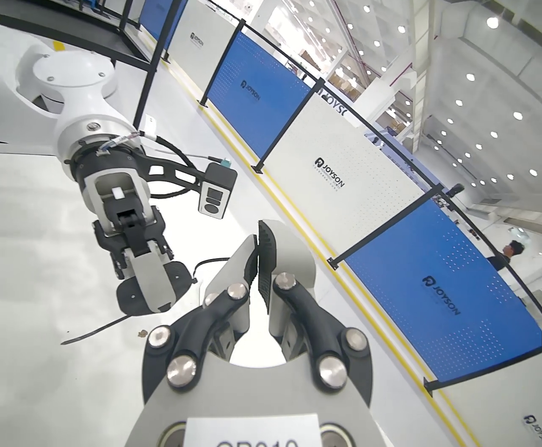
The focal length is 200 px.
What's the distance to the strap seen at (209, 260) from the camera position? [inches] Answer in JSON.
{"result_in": 19}
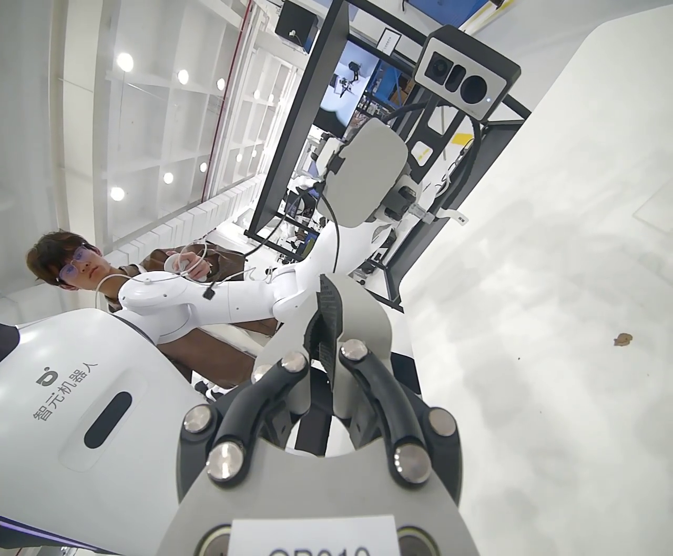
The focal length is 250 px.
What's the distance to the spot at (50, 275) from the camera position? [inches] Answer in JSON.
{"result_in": 31}
